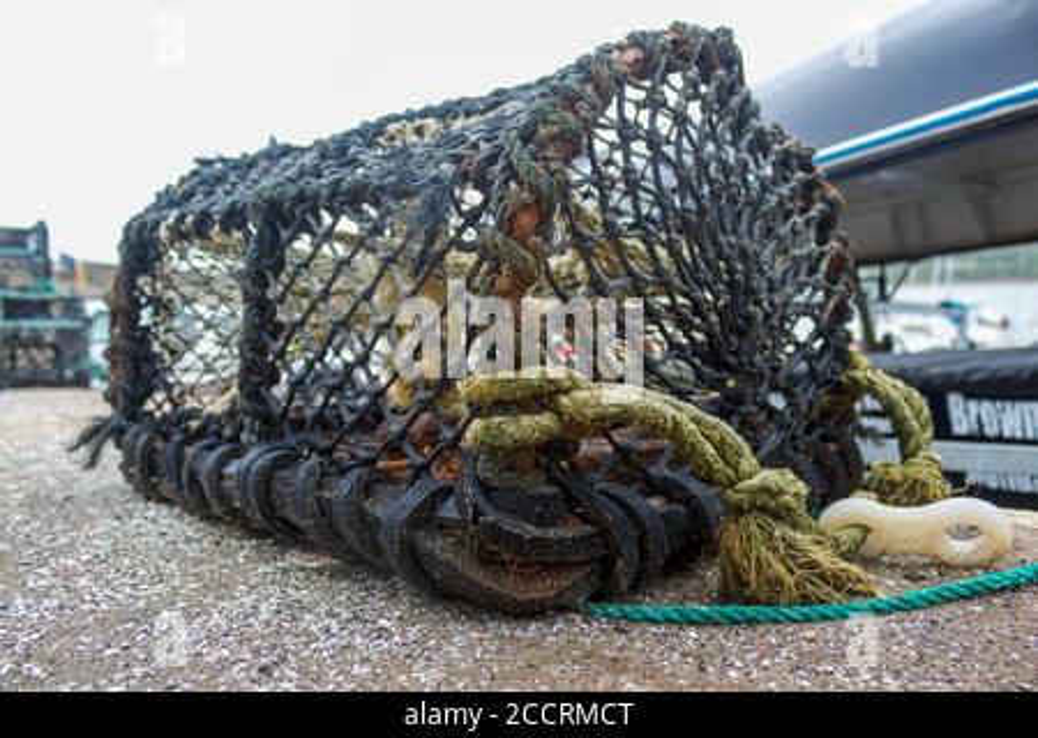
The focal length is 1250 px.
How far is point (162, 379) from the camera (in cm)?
134.5
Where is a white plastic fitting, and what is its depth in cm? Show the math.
Position in the image: (926, 529)
Edges: (820, 520), (1011, 538)
Apparent size = sqrt((1011 - 820)**2 + (538 - 520)**2) = 192 px
Real size ~ 15.5 cm
Depth = focal length * real size / apparent size = 1250 * 15.5 / 192 = 100.9 cm
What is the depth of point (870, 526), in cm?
102.8
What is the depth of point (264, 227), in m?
1.072
